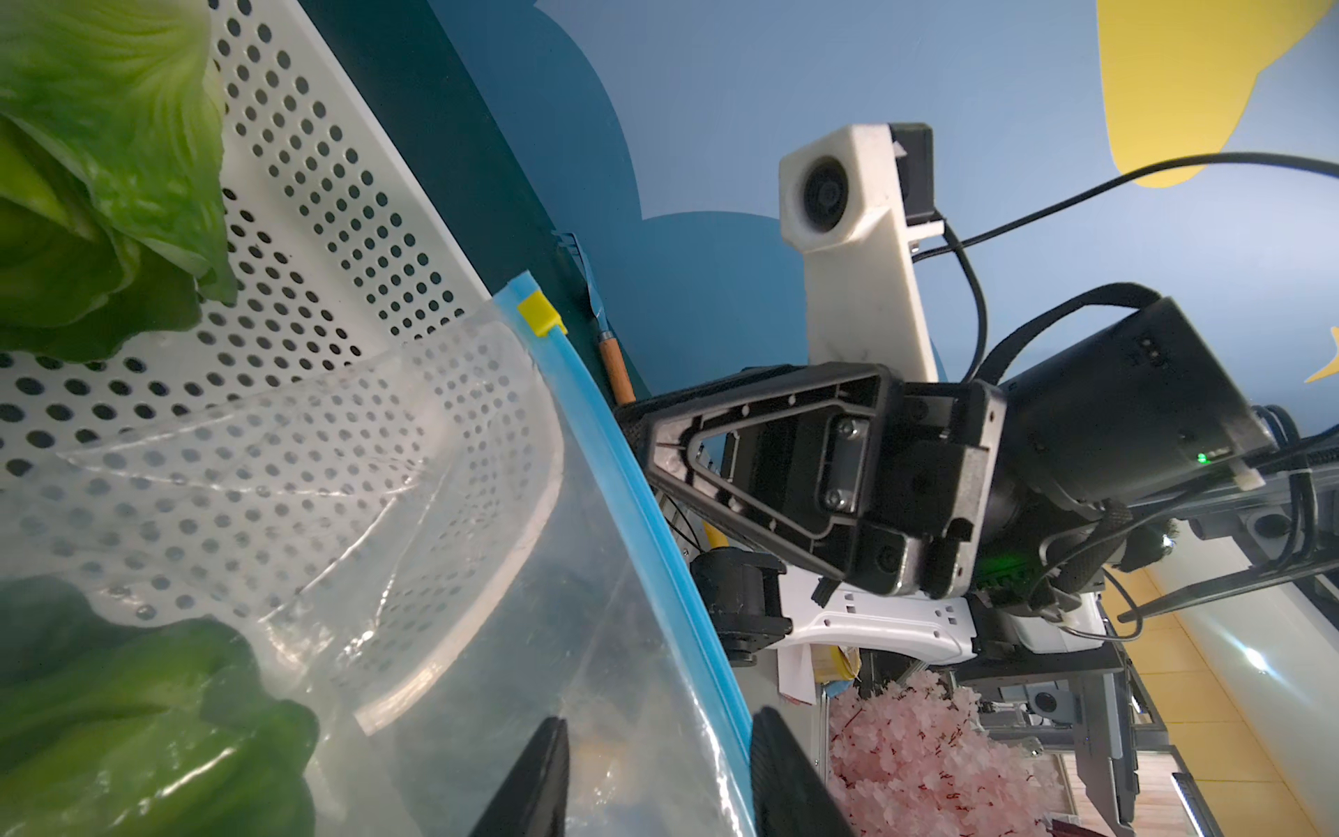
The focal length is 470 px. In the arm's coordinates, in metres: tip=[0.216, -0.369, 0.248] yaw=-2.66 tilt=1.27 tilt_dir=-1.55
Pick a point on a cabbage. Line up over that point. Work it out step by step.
Cabbage: pixel (109, 77)
Where the gripper would land: (236, 747)
Gap right in the picture ≈ -0.135 m
Gap up in the picture ≈ 0.170 m
Picture right, in the arm's axes = (cos(yaw), sin(yaw)) = (cos(-2.66), sin(-2.66)) = (-0.886, -0.463)
Picture up, in the arm's axes = (-sin(yaw), cos(yaw)) = (0.463, -0.886)
Move = gap right × picture right + gap up × picture up = -0.135 × (-0.886, -0.463) + 0.170 × (0.463, -0.886) = (0.198, -0.088) m
New position = tip + move = (0.216, -0.369) + (0.198, -0.088) = (0.414, -0.457) m
Length of the move = √(0.198² + (-0.088)²) = 0.217 m
Lined up already (within 0.02 m)? 0.217 ≥ 0.02, so no
